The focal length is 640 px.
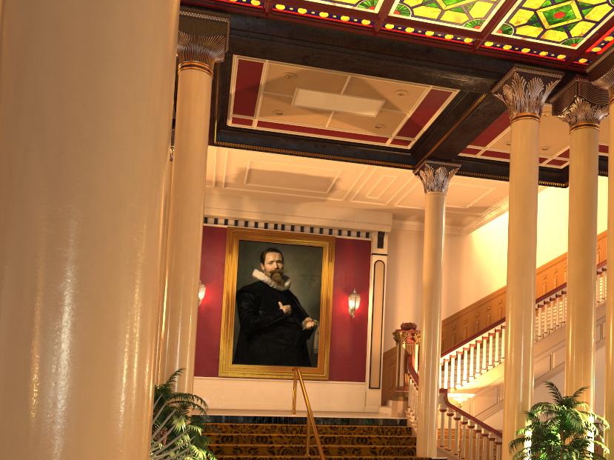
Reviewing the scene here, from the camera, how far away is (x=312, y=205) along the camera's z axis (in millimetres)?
15420

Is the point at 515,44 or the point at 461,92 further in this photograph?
the point at 461,92

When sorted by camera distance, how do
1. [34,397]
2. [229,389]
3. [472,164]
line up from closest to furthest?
1. [34,397]
2. [472,164]
3. [229,389]

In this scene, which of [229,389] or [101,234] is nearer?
[101,234]

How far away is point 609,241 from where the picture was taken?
23.1 ft

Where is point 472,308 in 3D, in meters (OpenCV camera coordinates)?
(4.25, 1.96, 16.10)

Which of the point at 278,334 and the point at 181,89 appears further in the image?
the point at 278,334

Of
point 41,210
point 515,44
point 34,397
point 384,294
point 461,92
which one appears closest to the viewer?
point 34,397

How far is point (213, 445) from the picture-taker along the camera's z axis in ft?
31.9

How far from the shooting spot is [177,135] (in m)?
7.30

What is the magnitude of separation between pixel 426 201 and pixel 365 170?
2.08 meters

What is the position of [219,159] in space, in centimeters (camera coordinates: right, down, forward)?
(-166, -129, 1293)

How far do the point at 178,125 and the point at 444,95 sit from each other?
4027 millimetres

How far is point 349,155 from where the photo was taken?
449 inches

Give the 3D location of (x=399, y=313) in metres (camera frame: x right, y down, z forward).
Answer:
(2.31, 2.04, 15.78)

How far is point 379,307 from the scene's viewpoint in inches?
605

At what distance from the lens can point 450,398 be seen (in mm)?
11567

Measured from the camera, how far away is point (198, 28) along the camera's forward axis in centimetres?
741

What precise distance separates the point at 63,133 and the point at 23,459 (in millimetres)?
606

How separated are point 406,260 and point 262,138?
631 cm

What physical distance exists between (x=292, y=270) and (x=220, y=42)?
27.5 ft

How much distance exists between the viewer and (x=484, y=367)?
1183 centimetres

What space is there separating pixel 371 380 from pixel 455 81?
843 cm
